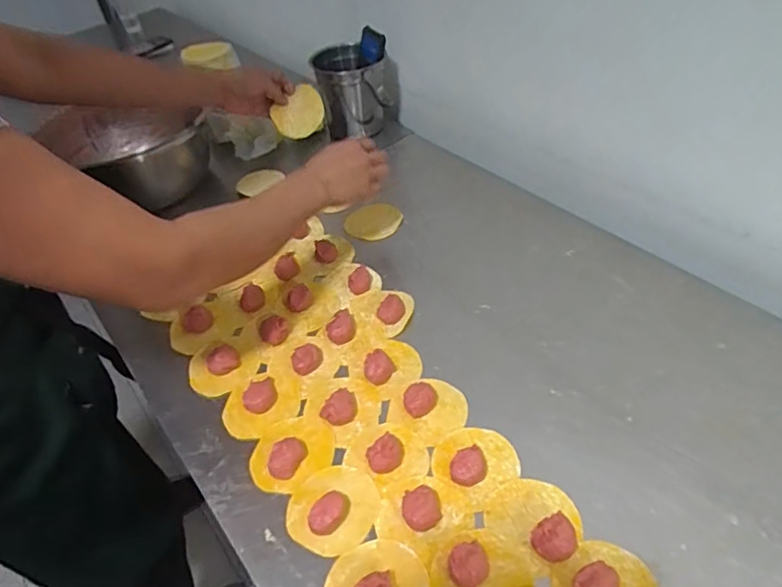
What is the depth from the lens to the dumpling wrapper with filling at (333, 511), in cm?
51.0
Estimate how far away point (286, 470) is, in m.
0.548
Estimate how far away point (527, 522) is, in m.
0.475
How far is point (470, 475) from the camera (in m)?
0.519
